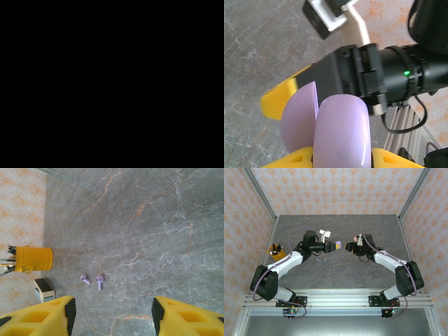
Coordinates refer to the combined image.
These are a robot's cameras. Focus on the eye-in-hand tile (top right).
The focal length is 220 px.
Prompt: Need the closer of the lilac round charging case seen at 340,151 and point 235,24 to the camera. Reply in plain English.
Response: Of the lilac round charging case seen at 340,151 and point 235,24, the camera is closer to the lilac round charging case seen at 340,151.

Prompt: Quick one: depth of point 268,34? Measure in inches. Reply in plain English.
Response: Point 268,34 appears at a camera distance of 16.3 inches.

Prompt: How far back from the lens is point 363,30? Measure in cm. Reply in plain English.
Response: In camera coordinates, point 363,30 has a depth of 20.0 centimetres.

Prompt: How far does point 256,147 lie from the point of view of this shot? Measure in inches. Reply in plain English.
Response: Point 256,147 is at a depth of 11.7 inches.

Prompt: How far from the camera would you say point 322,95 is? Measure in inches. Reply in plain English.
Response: The distance between the lens and point 322,95 is 6.2 inches.

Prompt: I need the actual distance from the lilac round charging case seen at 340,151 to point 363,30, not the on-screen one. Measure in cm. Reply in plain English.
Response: A straight line from the lilac round charging case seen at 340,151 to point 363,30 would be 15.3 centimetres long.

